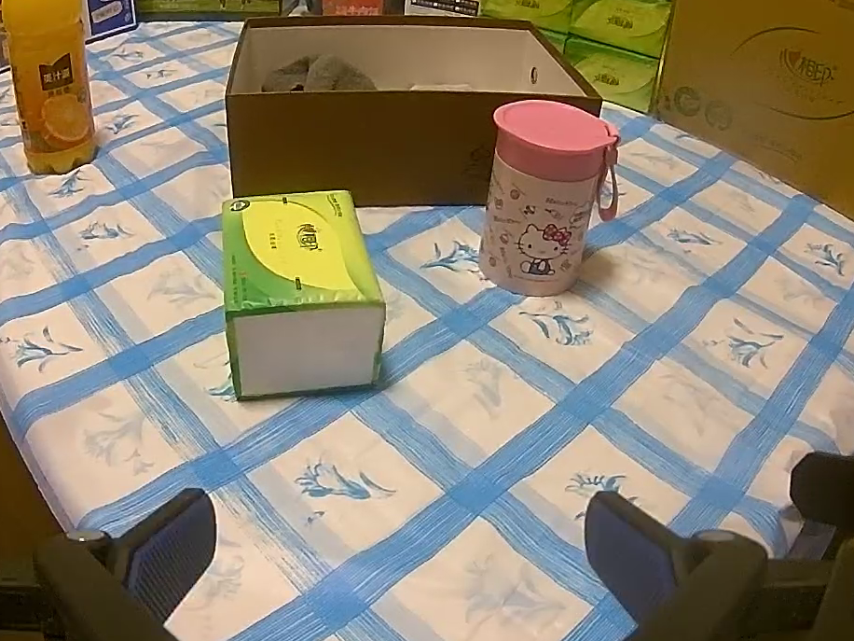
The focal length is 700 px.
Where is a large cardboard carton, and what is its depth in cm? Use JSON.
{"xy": [840, 39], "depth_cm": 61.6}
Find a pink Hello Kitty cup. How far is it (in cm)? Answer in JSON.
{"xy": [546, 198], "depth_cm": 51.0}
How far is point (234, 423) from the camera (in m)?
0.444
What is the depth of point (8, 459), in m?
1.009
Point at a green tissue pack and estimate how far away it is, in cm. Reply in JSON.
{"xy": [301, 291], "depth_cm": 42.1}
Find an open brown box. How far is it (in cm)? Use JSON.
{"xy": [402, 114], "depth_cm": 58.6}
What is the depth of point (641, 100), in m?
0.871
